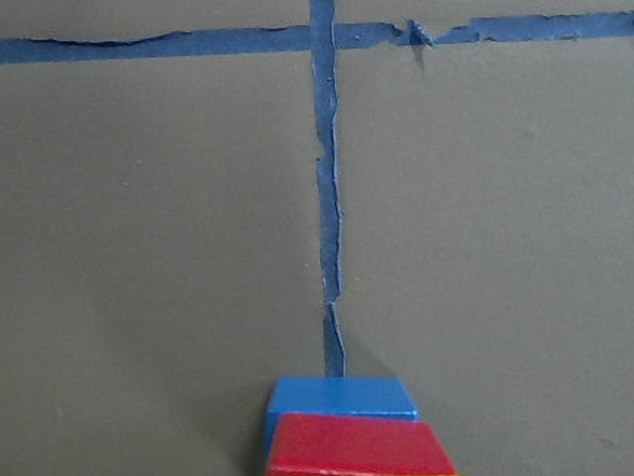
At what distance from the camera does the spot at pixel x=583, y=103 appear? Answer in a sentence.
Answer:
Its depth is about 272 mm.
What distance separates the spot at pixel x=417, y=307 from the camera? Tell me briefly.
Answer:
272 mm, roughly.
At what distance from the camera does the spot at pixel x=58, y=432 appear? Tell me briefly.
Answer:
272 mm from the camera.
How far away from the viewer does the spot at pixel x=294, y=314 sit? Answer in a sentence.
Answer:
It's 272 mm away.
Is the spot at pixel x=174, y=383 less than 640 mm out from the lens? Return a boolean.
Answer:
True
